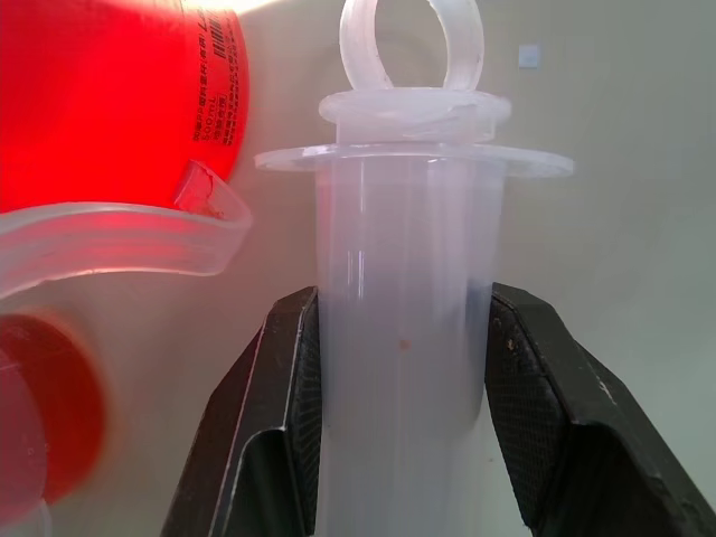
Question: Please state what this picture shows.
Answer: The picture shows a translucent white plastic syringe with a ring-shaped handle positioned between two black gripper fingers, with red items and a clear curved plastic piece to the left.

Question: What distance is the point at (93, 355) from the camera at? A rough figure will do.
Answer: around 149 mm

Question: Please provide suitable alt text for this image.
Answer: A translucent plastic syringe sits between the black jaws of a gripper, beside bright red objects.

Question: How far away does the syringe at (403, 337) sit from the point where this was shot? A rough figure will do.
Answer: around 79 mm

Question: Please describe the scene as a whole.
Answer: A translucent white plastic syringe with a ring at its top lies between two black gripper fingers above a pale, plain surface. To the left are a bright red object bearing dark printed text, a curved piece of clear plastic, and another rounded red item. A small pale square is visible on the surface at the upper right.

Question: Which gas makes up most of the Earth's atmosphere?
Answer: Nitrogen.

